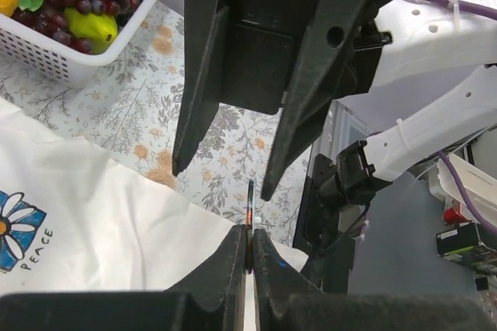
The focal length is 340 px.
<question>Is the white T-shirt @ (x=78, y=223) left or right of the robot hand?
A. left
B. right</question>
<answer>A</answer>
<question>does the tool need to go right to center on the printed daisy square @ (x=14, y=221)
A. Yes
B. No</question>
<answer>B</answer>
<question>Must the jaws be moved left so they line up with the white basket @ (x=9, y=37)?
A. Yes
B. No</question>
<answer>A</answer>
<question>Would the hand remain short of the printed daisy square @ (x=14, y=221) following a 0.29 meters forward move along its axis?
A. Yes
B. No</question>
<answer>B</answer>
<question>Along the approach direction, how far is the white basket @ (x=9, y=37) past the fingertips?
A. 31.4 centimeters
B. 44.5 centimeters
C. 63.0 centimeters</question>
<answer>A</answer>
